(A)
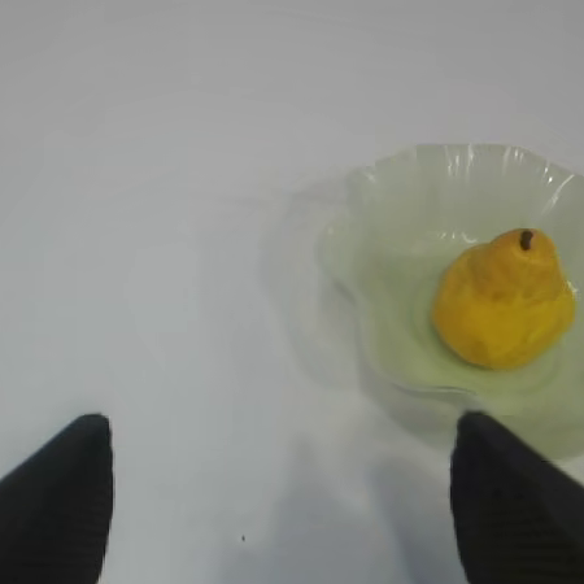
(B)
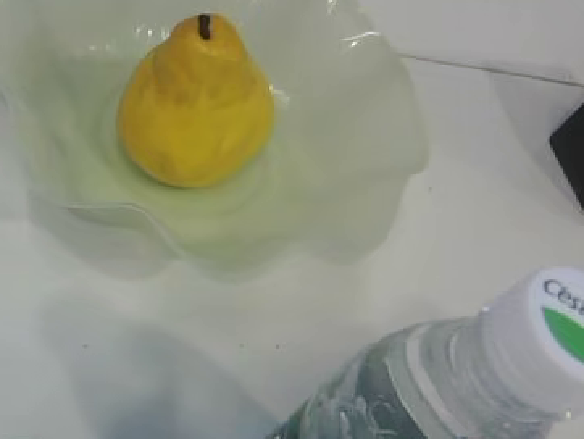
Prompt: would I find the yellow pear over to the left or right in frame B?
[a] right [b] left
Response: [b]

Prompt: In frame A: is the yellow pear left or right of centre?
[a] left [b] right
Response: [b]

